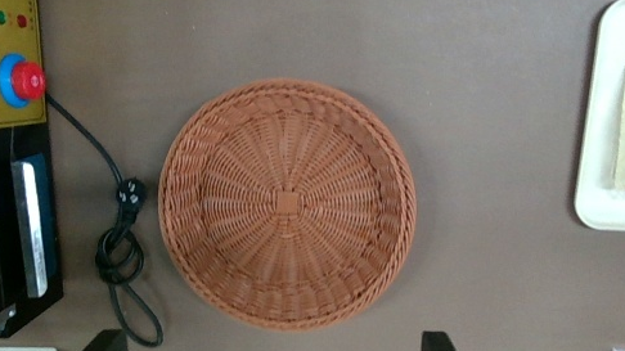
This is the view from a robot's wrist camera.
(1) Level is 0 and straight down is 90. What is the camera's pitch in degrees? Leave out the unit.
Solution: 79
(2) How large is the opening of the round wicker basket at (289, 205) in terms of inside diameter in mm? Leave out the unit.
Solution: 273
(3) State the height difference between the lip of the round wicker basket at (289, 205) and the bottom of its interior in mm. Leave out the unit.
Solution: 46
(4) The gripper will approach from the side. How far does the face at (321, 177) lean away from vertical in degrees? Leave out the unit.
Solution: 90
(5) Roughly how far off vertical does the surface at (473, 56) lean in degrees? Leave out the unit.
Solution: 90
